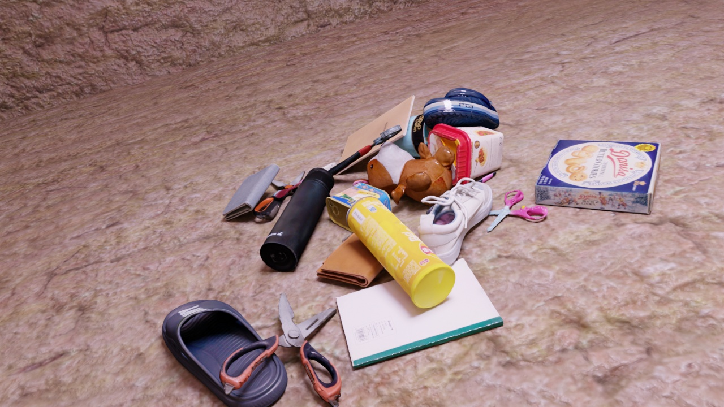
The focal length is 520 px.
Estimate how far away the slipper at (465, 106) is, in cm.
112.1
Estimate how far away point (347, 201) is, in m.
0.958
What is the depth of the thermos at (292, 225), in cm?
97.9
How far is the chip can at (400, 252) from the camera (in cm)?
78.9
